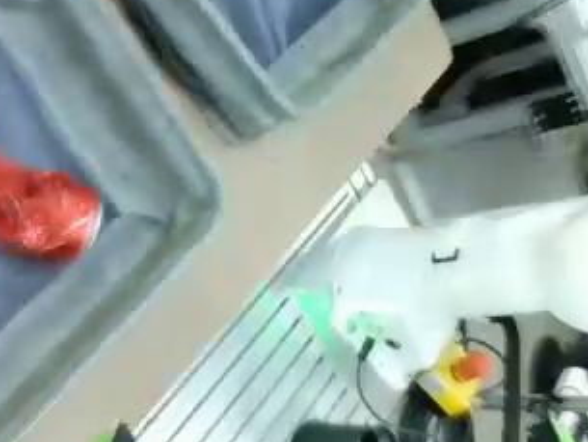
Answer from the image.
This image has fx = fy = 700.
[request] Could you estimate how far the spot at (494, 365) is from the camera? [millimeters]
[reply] 929 mm
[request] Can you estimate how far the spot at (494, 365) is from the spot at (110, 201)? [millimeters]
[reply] 640 mm
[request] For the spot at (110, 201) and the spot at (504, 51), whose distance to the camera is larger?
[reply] the spot at (504, 51)
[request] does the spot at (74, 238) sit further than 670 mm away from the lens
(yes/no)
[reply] no
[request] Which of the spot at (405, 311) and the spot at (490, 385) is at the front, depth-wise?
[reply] the spot at (405, 311)
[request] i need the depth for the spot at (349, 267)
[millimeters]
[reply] 831 mm
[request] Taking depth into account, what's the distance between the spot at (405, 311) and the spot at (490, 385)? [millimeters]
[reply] 253 mm
